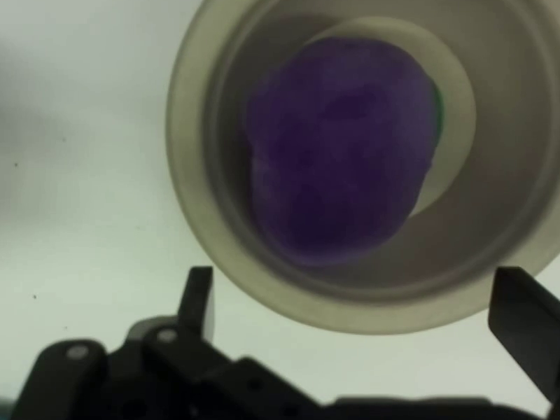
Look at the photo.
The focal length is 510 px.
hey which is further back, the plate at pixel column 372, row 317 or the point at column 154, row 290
the point at column 154, row 290
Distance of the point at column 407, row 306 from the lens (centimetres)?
20.0 cm
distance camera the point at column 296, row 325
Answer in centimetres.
24.7 cm
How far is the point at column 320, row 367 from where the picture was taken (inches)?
10.0 in
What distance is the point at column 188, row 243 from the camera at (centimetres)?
23.7 cm
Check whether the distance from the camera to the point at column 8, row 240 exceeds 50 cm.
no
